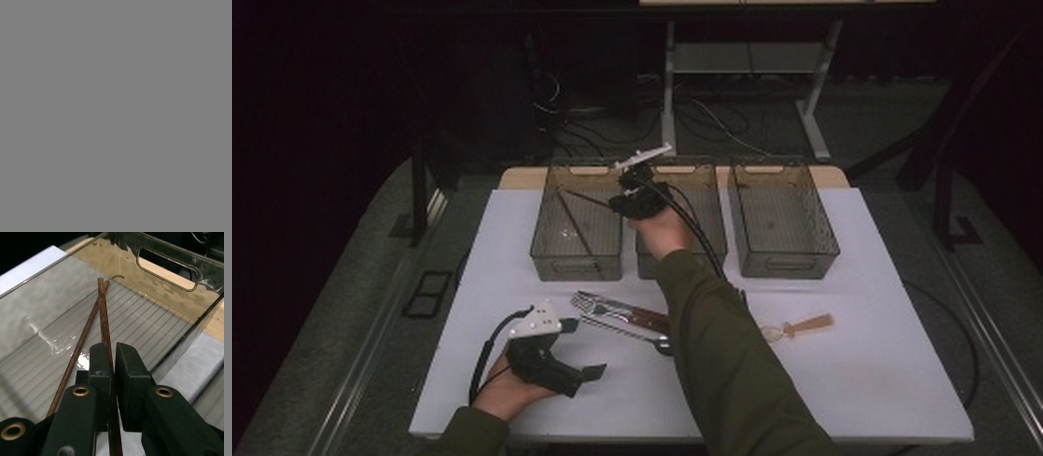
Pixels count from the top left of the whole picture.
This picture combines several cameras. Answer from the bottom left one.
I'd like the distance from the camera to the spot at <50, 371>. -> That's 222 mm.
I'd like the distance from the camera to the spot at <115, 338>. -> That's 247 mm.
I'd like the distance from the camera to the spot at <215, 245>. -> That's 1328 mm.
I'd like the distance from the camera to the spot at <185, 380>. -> That's 218 mm.
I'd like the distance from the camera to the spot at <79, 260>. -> That's 240 mm.
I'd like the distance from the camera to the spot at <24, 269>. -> That's 323 mm.
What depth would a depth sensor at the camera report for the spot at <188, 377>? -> About 221 mm from the camera.
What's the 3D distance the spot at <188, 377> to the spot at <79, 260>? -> About 181 mm.
